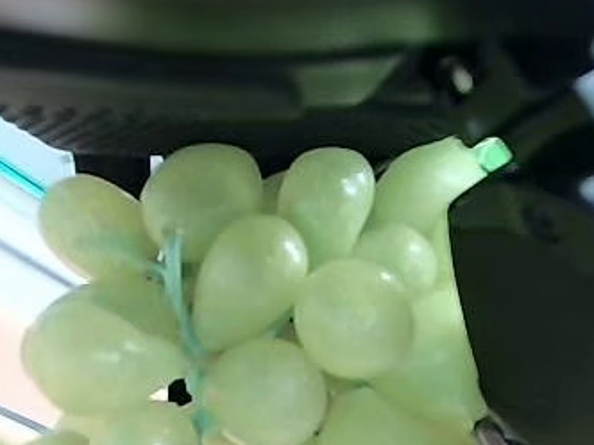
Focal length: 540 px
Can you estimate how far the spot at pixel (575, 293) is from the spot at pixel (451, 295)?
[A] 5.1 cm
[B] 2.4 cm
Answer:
[B]
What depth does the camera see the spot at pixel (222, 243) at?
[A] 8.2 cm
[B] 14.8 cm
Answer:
[A]
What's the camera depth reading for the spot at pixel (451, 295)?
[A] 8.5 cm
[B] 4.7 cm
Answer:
[A]
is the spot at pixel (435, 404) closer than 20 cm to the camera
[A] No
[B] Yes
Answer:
[B]
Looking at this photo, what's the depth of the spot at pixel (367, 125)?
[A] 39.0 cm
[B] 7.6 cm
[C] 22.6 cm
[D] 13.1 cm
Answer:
[B]
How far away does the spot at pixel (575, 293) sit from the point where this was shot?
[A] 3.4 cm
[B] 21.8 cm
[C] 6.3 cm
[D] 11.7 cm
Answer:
[C]
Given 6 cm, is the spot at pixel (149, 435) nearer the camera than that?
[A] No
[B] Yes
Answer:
[A]
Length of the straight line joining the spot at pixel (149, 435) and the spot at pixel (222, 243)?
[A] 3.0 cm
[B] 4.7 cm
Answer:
[A]
